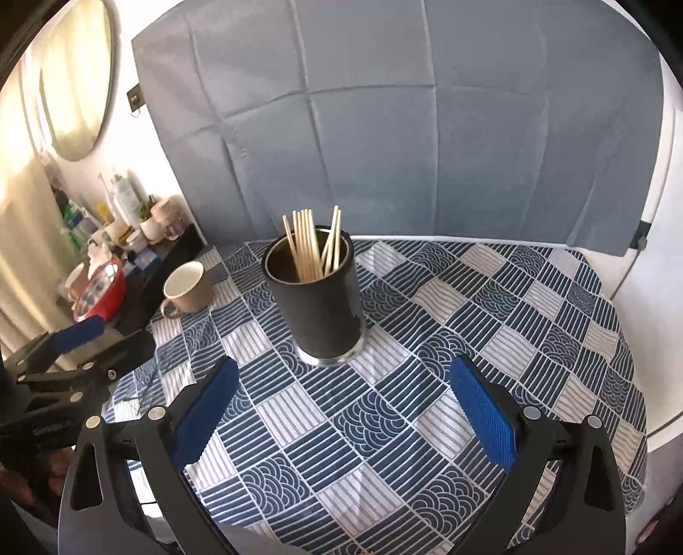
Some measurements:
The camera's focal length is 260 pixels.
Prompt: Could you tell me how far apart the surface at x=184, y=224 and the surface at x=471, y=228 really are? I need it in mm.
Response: Roughly 703 millimetres.

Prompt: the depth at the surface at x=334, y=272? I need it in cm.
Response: The surface at x=334, y=272 sits about 27.0 centimetres away.

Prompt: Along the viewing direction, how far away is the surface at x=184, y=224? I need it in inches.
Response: Estimated at 23.7 inches.

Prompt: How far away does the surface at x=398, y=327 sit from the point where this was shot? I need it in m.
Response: Roughly 0.402 metres.

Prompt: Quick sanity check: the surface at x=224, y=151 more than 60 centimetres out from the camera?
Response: no

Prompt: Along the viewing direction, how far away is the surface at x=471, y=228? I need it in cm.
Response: The surface at x=471, y=228 sits about 49.3 centimetres away.

